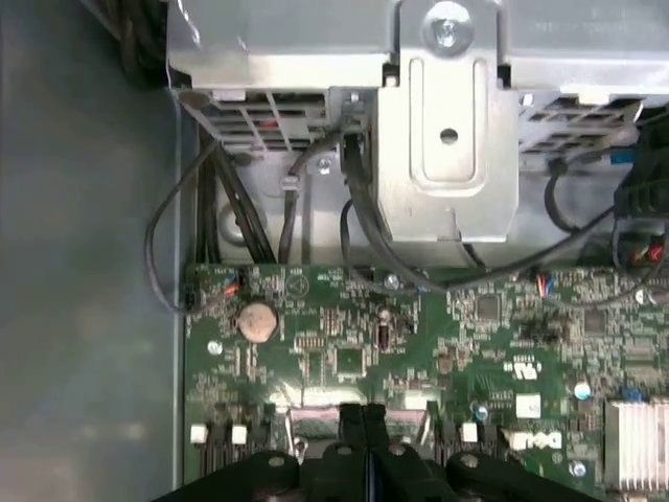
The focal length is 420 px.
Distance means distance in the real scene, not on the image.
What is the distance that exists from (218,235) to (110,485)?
0.427 feet

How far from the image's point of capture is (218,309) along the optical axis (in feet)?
0.728

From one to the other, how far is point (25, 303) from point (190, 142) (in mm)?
134

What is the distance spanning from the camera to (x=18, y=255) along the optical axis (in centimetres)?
10.6

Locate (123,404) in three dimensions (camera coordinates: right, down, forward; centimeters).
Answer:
(-8.3, 5.9, 16.4)

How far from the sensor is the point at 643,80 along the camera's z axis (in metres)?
0.144

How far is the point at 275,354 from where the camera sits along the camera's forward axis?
0.221m

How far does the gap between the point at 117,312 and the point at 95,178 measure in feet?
0.167

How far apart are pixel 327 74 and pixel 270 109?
0.107 feet

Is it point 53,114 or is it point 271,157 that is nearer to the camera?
point 53,114

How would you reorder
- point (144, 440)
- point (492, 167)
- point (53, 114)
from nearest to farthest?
point (53, 114), point (492, 167), point (144, 440)

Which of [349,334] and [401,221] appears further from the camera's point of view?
[349,334]

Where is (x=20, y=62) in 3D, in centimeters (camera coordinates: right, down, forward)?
(-8.1, -5.0, 10.7)

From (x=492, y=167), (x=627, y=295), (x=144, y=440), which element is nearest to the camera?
(x=492, y=167)

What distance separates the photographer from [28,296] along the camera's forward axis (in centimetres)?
10.9

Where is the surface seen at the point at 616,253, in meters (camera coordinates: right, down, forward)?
(0.148, -0.001, 0.214)

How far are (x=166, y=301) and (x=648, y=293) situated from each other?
0.249 meters

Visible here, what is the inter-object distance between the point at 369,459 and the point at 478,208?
0.086 metres

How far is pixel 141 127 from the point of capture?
17.7cm

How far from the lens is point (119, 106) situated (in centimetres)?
15.8

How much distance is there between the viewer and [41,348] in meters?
0.115

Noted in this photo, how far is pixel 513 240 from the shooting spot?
0.235 meters

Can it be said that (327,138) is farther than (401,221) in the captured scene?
Yes
